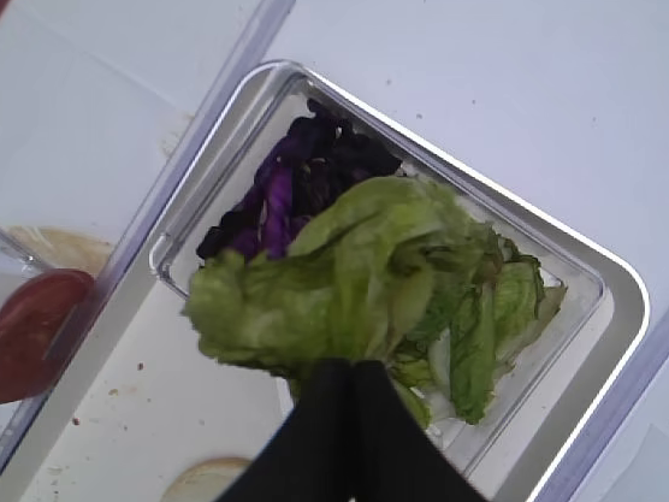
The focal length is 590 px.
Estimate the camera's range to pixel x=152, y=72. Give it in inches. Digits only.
14.7
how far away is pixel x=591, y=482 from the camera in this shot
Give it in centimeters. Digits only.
32.1
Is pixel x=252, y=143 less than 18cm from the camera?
no
